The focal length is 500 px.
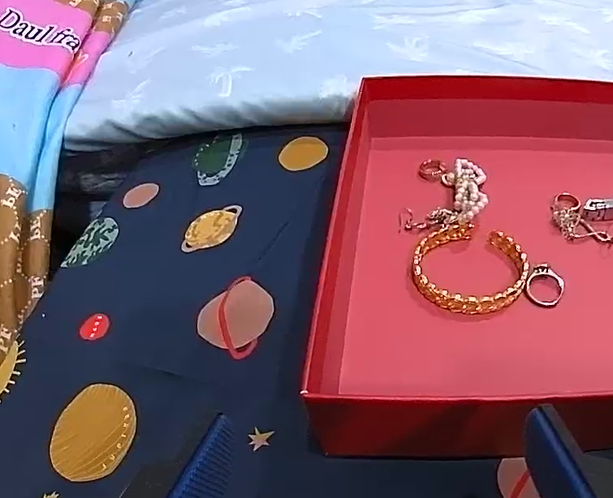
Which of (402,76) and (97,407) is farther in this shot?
(402,76)

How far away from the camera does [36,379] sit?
0.809 feet

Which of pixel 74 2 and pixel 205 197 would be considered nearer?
pixel 205 197

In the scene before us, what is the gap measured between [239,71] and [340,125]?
0.099 m

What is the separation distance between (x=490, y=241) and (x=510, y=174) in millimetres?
65

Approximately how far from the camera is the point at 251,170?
1.147ft

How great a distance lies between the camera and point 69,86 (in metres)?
0.428

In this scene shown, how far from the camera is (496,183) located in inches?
11.50

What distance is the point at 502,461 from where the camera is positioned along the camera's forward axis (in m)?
0.170

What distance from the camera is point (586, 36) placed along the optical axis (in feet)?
1.246

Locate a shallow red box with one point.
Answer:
[458,424]

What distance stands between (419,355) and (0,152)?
14.27 inches

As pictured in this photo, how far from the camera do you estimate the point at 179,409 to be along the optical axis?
0.714ft

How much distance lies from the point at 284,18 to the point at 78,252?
0.310 meters

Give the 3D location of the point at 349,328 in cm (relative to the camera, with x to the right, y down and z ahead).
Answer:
(2.0, 3.7, 23.2)

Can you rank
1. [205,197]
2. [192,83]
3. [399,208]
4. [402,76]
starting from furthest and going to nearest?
[192,83] > [205,197] > [402,76] > [399,208]

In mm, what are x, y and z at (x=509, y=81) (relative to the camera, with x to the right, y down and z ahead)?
(132, -114, 301)

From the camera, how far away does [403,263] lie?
0.257m
